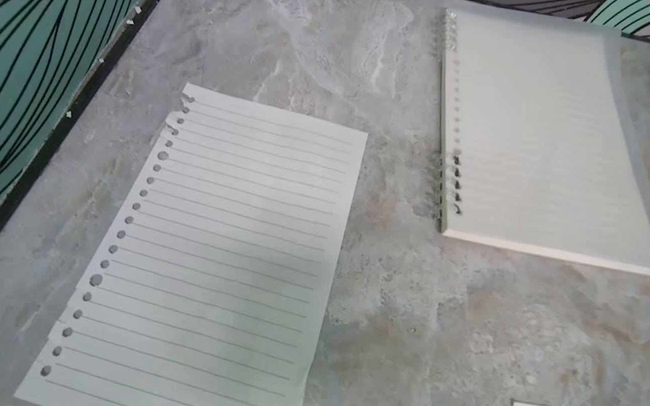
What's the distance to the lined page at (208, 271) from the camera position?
206 mm
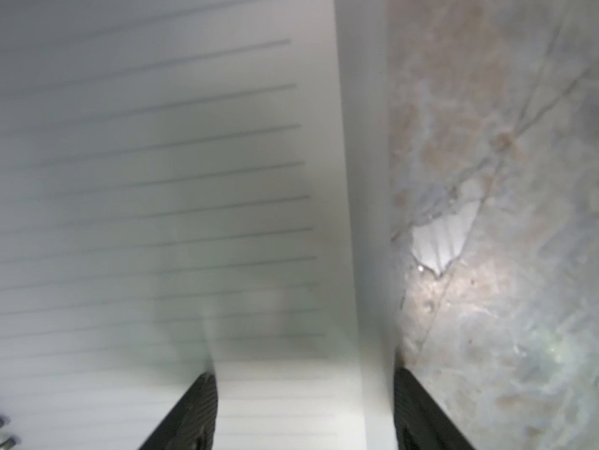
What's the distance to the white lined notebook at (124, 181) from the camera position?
81 mm
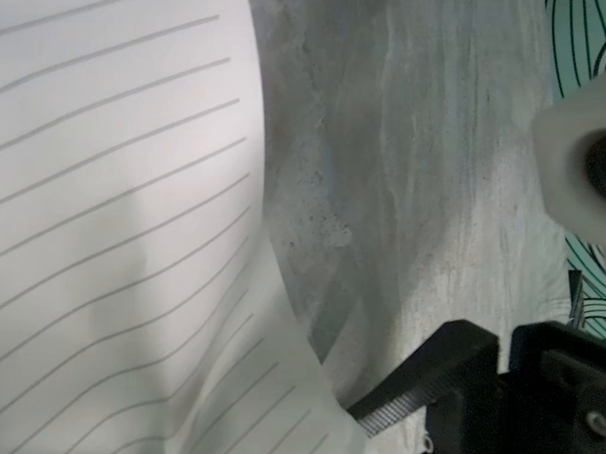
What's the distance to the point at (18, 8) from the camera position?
67 mm
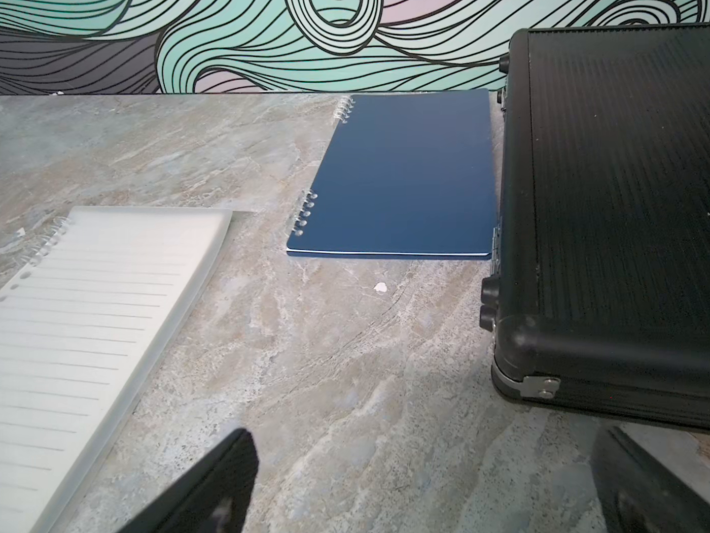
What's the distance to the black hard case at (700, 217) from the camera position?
136 mm
